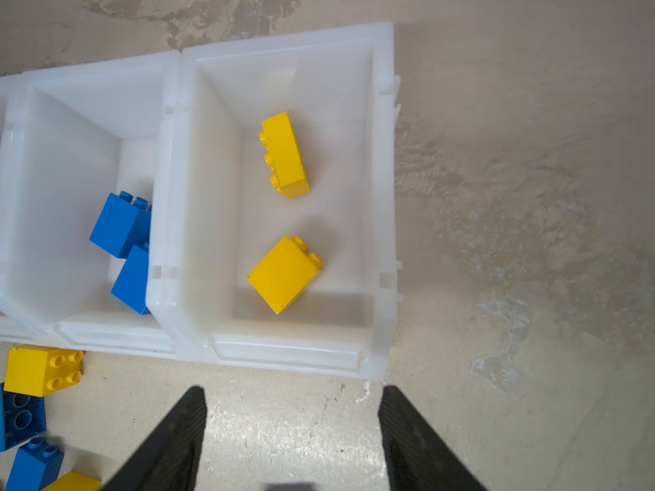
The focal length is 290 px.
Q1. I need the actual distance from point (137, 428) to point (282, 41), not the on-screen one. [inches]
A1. 11.2 inches

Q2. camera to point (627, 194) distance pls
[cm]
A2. 20.9 centimeters

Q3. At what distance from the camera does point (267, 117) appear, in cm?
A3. 21.4 centimeters

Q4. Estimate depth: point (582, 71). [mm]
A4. 219 millimeters

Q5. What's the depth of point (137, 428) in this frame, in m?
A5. 0.219 meters

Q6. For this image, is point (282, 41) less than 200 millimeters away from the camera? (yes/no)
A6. Yes

